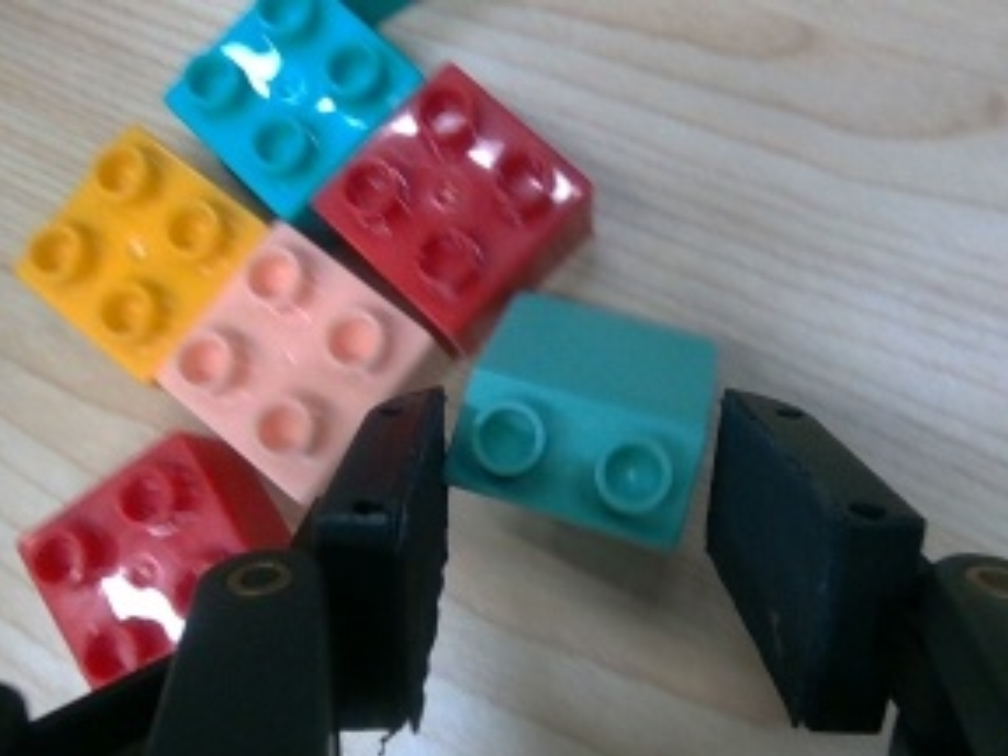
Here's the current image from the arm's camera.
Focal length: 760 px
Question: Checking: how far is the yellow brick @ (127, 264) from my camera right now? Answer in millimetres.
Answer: approximately 120 millimetres

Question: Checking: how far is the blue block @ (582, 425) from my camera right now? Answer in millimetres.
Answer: approximately 86 millimetres

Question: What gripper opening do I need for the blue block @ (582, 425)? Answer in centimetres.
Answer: approximately 3 centimetres

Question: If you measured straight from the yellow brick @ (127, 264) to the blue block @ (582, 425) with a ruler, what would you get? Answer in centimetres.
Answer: approximately 8 centimetres

